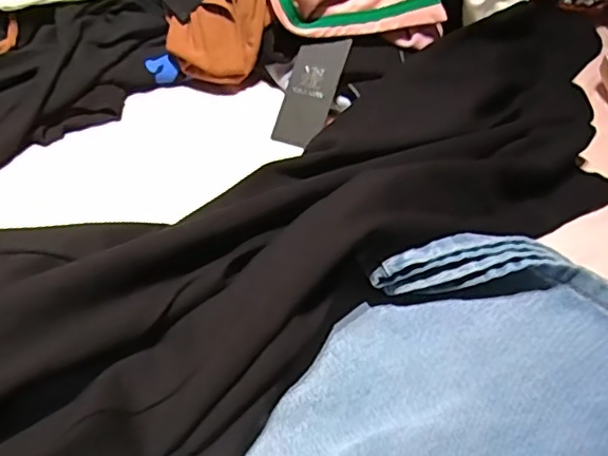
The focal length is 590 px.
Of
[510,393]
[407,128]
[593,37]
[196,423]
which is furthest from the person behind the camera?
[593,37]

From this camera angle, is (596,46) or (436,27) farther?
(596,46)

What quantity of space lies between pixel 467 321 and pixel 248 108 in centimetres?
31.5

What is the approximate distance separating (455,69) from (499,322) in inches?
9.50

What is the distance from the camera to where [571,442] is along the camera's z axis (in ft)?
0.991

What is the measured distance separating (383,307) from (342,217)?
6.5 cm

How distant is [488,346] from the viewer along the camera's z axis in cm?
34.9

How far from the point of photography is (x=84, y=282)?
1.134ft

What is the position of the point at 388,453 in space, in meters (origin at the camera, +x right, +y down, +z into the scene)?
(0.045, 0.118, 0.311)

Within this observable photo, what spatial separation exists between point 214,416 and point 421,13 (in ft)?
1.306

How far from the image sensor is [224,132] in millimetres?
552

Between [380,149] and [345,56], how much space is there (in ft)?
0.405

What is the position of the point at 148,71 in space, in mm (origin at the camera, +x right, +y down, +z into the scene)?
(-150, -151, 571)

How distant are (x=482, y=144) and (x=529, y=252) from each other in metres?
0.135

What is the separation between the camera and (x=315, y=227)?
367 mm

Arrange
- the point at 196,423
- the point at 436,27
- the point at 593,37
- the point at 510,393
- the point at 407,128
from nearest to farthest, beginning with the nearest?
the point at 196,423, the point at 510,393, the point at 407,128, the point at 436,27, the point at 593,37

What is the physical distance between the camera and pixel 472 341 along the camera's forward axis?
0.354 meters

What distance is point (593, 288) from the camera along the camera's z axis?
1.169ft

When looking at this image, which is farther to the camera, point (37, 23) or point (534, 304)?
point (37, 23)

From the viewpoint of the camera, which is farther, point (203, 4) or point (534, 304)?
point (203, 4)

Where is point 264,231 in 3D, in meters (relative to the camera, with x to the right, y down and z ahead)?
(-0.025, 0.002, 0.380)

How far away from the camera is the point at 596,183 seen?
0.498 m

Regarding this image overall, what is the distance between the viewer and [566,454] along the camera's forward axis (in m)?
0.298
